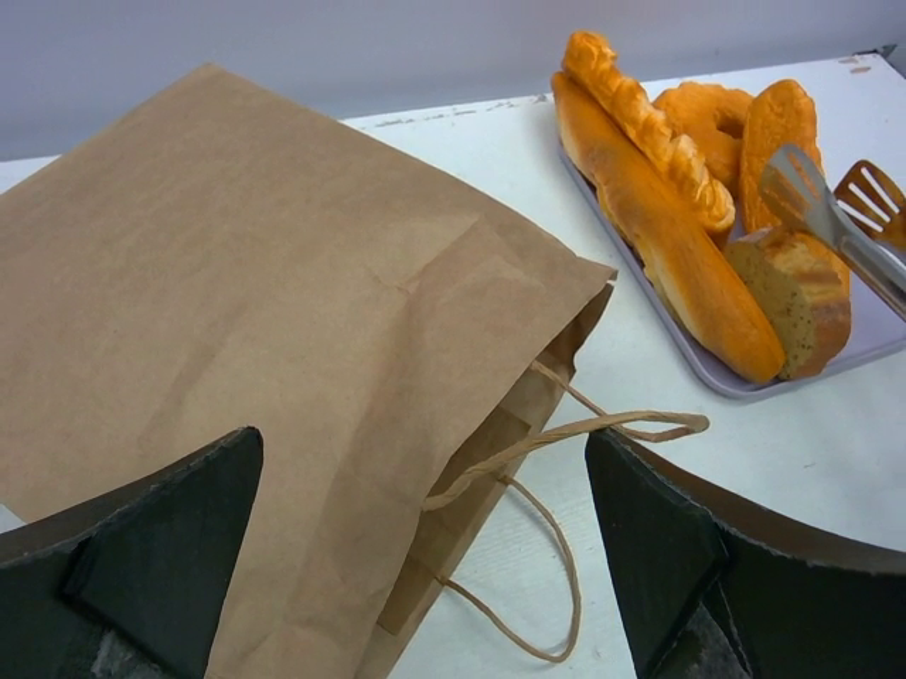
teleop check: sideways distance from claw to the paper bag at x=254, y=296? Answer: 9 centimetres to the left.
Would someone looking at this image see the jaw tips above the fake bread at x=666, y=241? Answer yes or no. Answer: No.
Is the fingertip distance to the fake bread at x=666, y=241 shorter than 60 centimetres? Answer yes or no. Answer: Yes.
